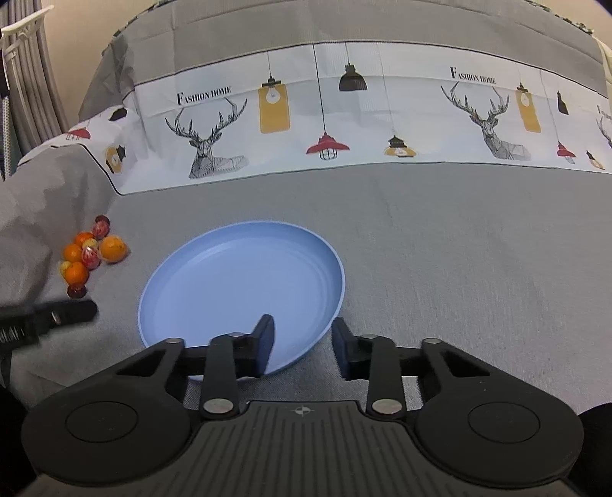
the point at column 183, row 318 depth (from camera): 25.8 centimeters
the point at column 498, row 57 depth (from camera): 44.7 centimeters
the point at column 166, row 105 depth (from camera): 53.1 centimeters
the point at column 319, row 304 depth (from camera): 25.5 centimeters
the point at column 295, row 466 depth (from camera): 4.1 centimeters
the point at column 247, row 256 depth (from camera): 31.4 centimeters
